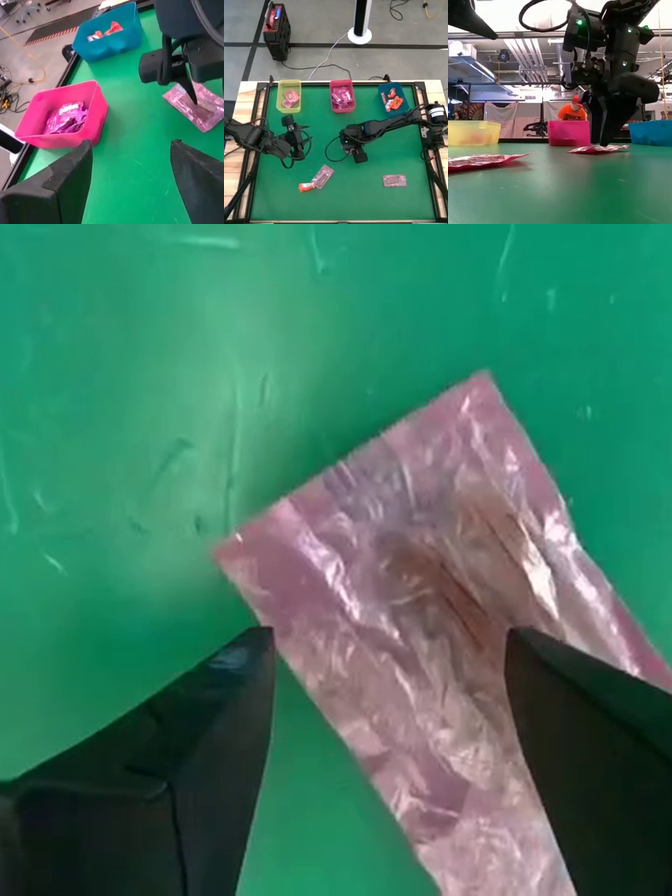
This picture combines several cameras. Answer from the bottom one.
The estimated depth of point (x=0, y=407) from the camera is 115 mm.
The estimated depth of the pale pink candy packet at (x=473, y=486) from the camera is 117 mm.
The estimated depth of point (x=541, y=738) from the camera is 92 mm.
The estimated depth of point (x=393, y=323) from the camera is 116 mm.
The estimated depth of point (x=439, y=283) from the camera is 116 mm.
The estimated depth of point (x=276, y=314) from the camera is 115 mm.
